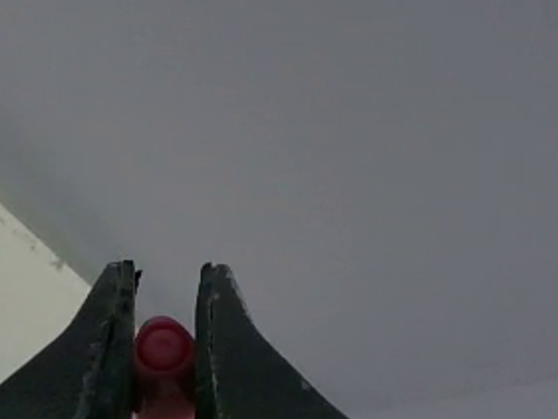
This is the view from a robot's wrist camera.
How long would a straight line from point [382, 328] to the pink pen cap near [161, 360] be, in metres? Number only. 0.764
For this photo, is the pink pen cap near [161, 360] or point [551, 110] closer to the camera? pink pen cap near [161, 360]
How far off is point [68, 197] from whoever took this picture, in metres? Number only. 0.668
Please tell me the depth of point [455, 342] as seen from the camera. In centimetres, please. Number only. 87.0
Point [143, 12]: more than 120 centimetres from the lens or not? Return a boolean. false
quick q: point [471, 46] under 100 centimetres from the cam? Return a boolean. true
